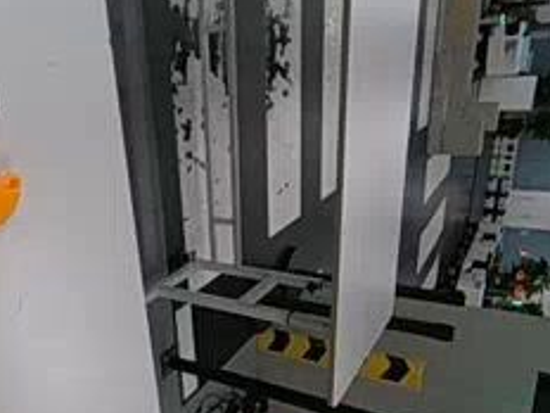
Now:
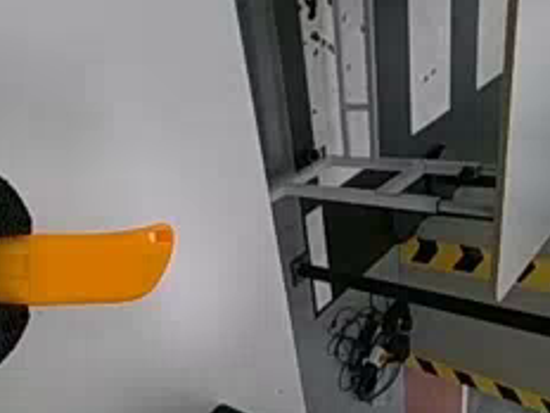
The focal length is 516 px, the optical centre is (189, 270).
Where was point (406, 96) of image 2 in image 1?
[264, 204]
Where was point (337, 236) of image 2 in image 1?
[203, 333]
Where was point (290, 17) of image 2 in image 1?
[168, 138]
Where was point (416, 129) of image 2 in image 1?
[272, 233]
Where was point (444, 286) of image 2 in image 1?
[293, 375]
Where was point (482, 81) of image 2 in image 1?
[325, 193]
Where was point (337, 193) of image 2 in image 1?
[204, 299]
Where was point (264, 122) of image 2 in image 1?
[141, 228]
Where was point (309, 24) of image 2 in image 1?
[184, 145]
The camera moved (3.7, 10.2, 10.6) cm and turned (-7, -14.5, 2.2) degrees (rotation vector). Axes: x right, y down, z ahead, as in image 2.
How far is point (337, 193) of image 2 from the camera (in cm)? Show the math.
Match in image 1: (204, 299)
Lens distortion: small
Without the rotation = (204, 299) rotated by (7, 14.5, -2.2) degrees = (339, 232)
Shift in y = 232 − 193 = 39 px
Pixels from centre = 232 − 270 = -38 px
Depth = (focal length × move down − pixels from centre × move ahead) / shift = (516 × 10.2 − (-38) × 10.6) / 39 = (5263.2 − (-402.8)) / 39 = 5666 / 39 = 145.3 cm
